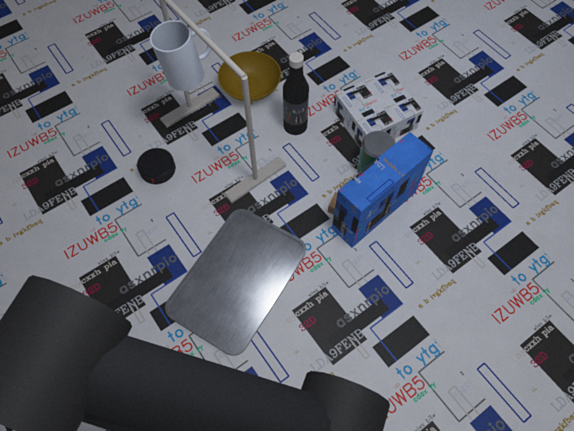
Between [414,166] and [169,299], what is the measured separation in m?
0.566

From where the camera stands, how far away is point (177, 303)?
1.068m

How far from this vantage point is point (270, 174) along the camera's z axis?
3.950 feet

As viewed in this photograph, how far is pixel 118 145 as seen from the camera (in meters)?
1.258

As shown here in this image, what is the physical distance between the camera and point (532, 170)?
3.994 feet

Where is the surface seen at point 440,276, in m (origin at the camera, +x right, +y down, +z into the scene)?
(0.326, 0.131, 1.095)

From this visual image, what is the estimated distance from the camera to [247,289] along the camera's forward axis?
108.2cm

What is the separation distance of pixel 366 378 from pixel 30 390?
71.6cm

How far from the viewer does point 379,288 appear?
1.084m

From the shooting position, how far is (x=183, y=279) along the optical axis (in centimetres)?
108.3

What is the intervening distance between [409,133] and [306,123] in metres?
0.286

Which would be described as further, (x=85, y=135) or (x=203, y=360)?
(x=85, y=135)

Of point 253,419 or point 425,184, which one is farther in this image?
point 425,184

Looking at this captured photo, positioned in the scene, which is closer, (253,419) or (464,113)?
(253,419)

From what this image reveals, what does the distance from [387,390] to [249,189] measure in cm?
52.4

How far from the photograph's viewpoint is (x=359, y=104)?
122.4cm

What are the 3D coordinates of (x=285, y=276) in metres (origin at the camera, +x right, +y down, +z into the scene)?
(-0.004, 0.130, 1.094)
